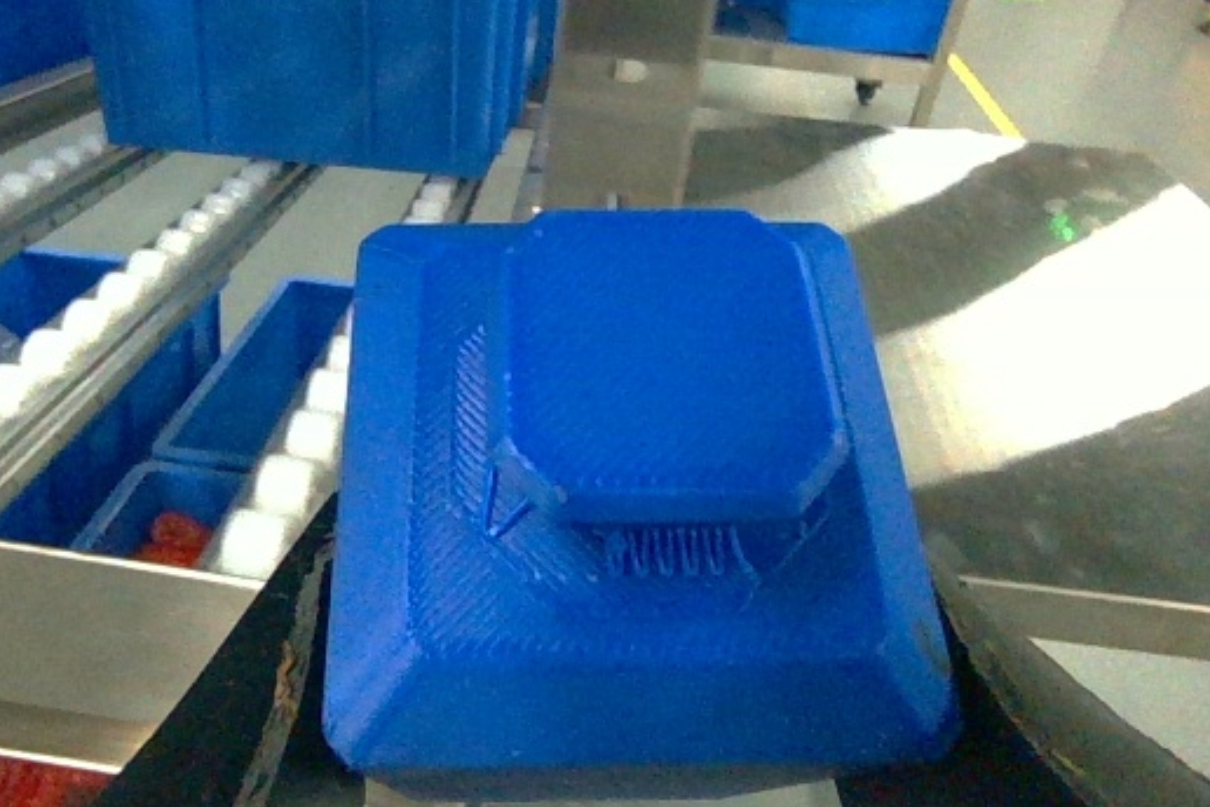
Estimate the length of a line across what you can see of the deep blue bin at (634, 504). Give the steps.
True size: about 4.4 cm
Endpoints: (341, 511), (908, 499)
Apparent size = sqrt((908 - 341)^2 + (511 - 499)^2) = 567 px
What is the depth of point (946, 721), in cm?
6.9
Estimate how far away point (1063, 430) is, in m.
0.575
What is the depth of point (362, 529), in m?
0.070
